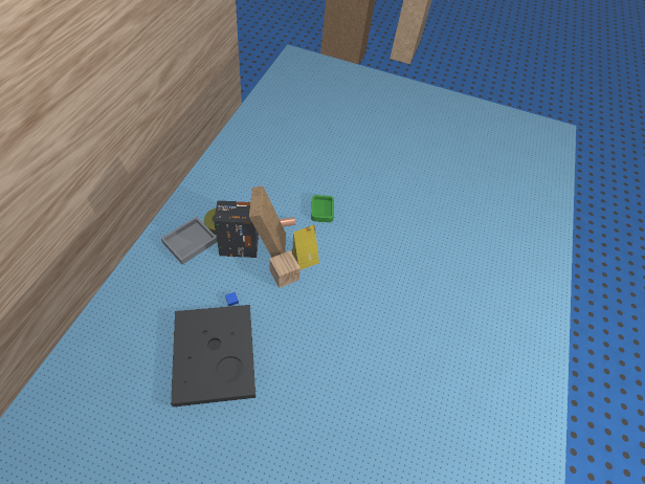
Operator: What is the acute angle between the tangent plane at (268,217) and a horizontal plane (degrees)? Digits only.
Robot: 73
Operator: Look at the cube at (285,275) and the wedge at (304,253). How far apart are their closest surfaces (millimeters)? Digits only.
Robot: 12
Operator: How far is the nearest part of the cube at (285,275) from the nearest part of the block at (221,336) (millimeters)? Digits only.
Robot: 83
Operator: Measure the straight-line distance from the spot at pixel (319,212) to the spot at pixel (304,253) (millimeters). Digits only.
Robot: 164
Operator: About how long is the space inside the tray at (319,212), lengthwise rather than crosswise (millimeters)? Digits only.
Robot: 65
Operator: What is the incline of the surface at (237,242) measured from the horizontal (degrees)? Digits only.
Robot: 90
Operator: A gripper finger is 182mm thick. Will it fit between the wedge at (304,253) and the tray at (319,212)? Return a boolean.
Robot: false
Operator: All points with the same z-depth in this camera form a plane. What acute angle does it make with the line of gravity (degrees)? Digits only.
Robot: 54
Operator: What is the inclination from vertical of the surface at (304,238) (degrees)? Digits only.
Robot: 23
